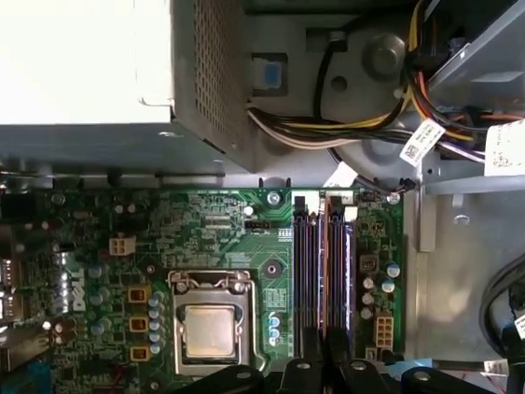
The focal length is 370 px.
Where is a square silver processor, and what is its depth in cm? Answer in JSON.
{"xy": [210, 324], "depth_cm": 22.5}
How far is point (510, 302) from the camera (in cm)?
23.4
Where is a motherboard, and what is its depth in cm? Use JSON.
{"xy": [145, 289], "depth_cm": 22.1}
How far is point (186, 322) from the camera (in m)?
0.225
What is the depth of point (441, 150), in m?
0.215
